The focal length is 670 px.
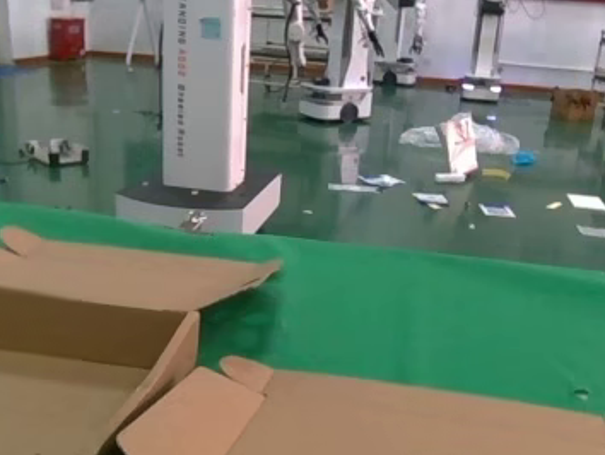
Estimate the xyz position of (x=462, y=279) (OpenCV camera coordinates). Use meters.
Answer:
(0.168, 0.055, 0.702)

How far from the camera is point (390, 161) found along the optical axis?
4.35 metres

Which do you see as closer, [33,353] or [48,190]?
[33,353]

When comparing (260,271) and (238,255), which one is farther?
(238,255)

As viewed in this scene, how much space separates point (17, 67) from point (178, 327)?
7.62m

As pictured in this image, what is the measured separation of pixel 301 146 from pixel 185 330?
4192mm

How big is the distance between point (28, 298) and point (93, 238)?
0.840 feet

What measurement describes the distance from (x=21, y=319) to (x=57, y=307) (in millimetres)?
33

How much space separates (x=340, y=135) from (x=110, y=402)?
4.57 metres

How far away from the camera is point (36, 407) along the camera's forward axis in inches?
17.71

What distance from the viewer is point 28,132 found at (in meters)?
4.75

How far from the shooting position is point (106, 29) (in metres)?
7.58

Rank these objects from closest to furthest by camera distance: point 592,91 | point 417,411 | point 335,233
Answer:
point 417,411, point 335,233, point 592,91

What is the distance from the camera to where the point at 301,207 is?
3414mm

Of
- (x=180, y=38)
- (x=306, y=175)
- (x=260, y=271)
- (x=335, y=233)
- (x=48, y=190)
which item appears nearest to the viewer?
(x=260, y=271)

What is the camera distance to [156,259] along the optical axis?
0.69 m

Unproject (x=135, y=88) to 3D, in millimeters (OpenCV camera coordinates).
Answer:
(-1676, -1399, 6780)

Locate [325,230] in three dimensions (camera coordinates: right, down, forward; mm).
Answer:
(108, 13, 3143)

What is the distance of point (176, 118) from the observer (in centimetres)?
261.4

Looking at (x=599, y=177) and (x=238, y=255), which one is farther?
(x=599, y=177)

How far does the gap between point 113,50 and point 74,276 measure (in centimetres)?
759.9

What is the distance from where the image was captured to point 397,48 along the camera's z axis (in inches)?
250.21

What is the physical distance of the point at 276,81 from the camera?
20.612ft
